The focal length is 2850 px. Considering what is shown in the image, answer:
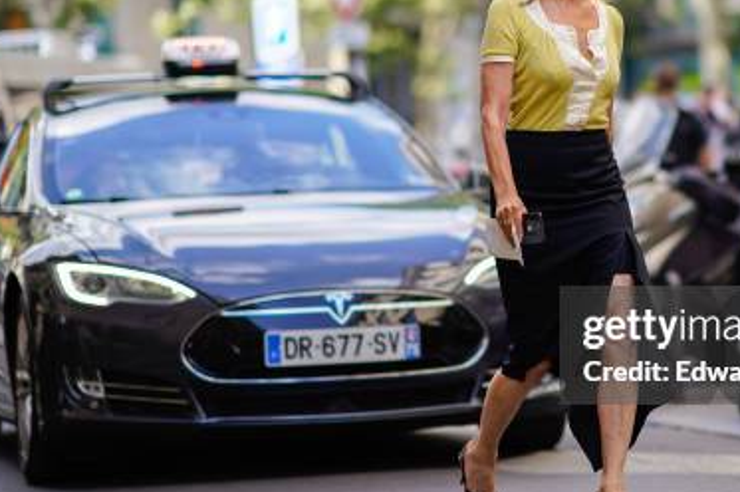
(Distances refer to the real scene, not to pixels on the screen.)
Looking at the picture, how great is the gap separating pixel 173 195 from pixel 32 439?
4.64 ft

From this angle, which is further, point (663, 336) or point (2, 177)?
point (2, 177)

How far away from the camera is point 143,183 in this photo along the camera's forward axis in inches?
437

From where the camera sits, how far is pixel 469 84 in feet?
223

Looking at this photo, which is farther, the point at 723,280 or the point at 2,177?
the point at 723,280

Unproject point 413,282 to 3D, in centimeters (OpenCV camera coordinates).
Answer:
(15, 13, 987)

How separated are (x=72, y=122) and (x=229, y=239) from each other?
174cm

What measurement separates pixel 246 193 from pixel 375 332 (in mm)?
1483

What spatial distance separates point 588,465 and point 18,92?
16.2m

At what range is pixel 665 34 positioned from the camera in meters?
78.7

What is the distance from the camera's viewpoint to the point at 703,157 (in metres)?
16.9

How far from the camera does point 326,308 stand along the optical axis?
9.72m

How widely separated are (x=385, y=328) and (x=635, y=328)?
200cm

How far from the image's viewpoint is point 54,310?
981 cm

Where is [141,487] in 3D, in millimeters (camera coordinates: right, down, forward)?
(-792, 837, 9936)

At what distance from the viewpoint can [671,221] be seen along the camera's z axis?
1583 centimetres

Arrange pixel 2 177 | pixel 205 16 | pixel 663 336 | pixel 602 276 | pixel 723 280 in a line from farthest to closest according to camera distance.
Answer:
pixel 205 16 > pixel 723 280 > pixel 2 177 > pixel 663 336 > pixel 602 276

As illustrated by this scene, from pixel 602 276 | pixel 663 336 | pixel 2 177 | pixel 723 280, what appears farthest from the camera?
pixel 723 280

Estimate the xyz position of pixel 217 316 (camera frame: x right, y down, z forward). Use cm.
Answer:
(-52, 24, 965)

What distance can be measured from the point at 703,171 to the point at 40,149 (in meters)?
5.93

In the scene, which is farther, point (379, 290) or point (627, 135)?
point (627, 135)

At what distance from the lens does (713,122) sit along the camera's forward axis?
812 inches

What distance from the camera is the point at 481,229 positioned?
10329mm
